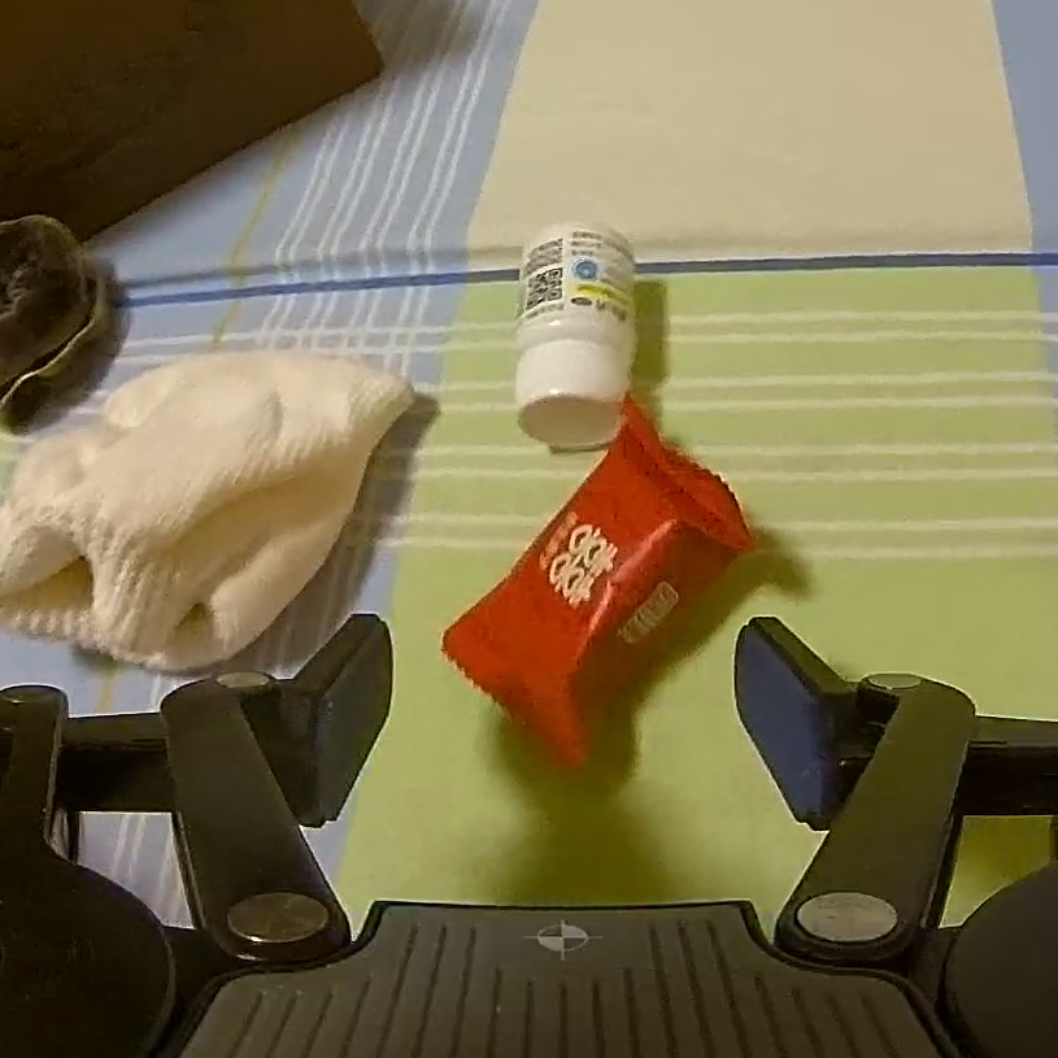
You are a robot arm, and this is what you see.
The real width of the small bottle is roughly 26 mm.
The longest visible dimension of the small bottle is 51 mm.
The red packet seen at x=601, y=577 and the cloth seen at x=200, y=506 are 83 mm apart.
